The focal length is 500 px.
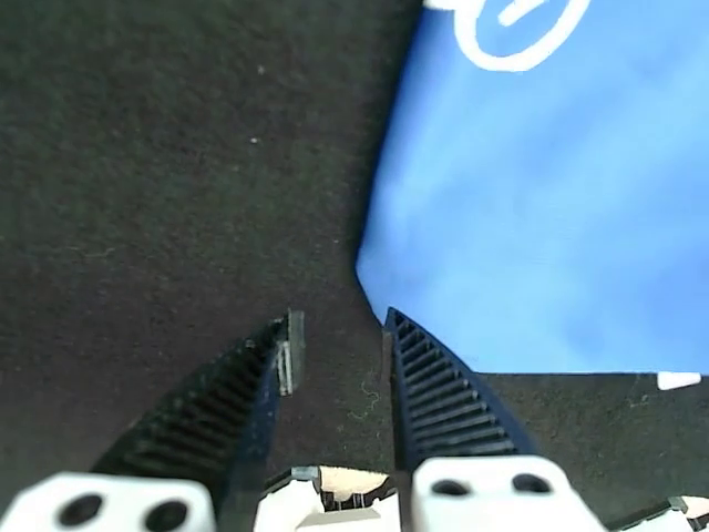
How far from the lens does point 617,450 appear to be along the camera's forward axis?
0.217 metres

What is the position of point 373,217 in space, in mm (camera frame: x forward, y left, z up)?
(153, -10, 12)

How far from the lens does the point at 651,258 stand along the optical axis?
0.553ft

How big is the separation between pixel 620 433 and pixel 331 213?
6.31 inches

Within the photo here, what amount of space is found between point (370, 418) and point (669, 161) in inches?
5.30

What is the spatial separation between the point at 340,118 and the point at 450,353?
0.223 ft

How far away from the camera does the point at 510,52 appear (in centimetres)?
12.9

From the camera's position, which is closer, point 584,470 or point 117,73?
point 117,73

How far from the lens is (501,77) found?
13.3cm

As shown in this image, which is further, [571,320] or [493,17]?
[571,320]

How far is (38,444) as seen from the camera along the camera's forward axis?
7.86 inches

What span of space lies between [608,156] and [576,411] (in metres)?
0.109

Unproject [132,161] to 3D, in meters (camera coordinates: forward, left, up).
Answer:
(0.141, 0.059, 0.027)

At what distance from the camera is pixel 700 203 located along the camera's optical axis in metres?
0.158

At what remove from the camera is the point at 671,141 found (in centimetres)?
14.7

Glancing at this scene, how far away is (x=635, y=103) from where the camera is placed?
14.1 cm

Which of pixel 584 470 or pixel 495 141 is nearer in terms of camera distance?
pixel 495 141

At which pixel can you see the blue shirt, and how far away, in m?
[542, 212], 0.158 m
